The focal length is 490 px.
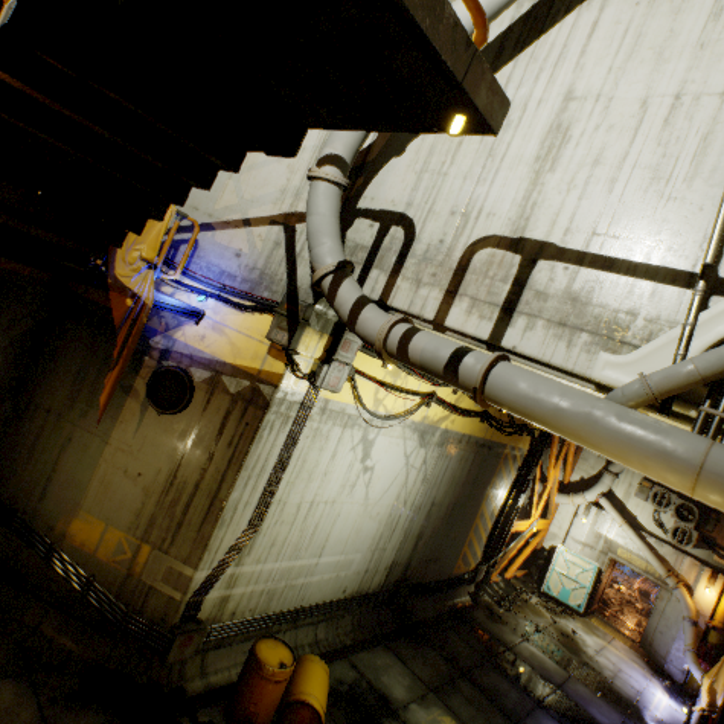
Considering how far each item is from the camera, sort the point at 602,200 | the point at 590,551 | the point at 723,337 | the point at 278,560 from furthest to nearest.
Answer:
1. the point at 590,551
2. the point at 278,560
3. the point at 602,200
4. the point at 723,337

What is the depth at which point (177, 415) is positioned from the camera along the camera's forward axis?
8404mm

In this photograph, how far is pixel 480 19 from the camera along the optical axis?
2651 millimetres

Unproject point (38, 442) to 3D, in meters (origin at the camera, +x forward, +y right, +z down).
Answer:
(8.67, -5.62, 1.36)

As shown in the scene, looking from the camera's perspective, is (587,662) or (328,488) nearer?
(328,488)

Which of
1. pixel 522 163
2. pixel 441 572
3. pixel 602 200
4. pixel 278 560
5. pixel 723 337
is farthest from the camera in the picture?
pixel 441 572

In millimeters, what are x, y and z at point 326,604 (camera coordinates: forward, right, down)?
(11481, -787, 5360)

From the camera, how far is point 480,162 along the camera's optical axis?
6.57 meters

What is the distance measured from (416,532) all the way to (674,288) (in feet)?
33.5

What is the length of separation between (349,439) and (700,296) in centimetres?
683

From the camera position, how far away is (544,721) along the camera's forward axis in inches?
491

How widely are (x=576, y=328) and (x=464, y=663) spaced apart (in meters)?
11.4

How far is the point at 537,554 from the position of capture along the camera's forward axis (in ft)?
72.1

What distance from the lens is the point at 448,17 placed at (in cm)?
229

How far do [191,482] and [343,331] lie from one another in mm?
3593

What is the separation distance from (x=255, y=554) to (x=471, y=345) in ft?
19.1

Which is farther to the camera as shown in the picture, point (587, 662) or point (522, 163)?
point (587, 662)

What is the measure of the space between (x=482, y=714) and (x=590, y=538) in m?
11.3

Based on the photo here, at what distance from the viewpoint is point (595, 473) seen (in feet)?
70.4

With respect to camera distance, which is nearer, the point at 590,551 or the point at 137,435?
the point at 137,435

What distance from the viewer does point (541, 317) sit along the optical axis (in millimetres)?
5587

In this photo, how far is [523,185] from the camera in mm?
6085

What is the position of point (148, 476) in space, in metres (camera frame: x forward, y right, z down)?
(8.47, -3.61, 1.89)
